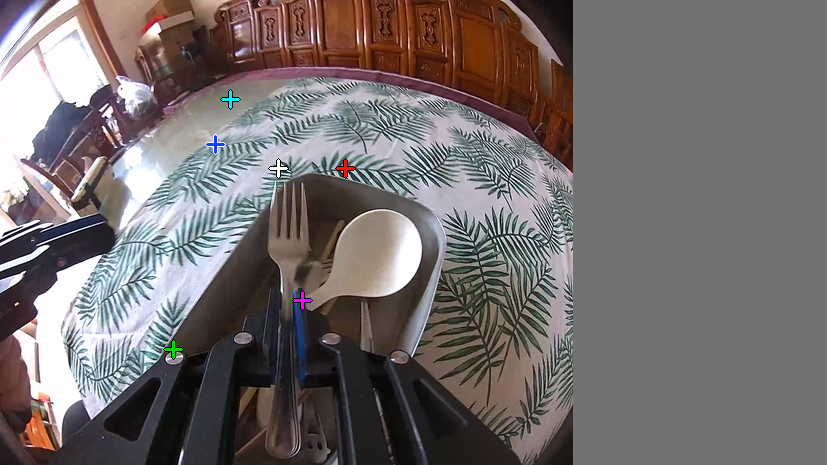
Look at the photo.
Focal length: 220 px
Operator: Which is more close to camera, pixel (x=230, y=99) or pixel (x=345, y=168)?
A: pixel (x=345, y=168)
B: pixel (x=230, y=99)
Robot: A
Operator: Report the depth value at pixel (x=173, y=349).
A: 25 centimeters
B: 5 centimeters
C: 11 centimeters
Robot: C
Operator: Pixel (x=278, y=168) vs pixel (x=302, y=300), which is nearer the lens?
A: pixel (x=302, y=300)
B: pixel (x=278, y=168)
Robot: A
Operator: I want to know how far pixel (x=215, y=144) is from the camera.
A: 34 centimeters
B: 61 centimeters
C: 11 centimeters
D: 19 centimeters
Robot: A
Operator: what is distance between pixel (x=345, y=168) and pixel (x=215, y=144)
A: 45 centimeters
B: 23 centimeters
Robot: B
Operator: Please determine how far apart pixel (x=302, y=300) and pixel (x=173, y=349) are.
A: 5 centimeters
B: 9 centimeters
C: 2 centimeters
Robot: B
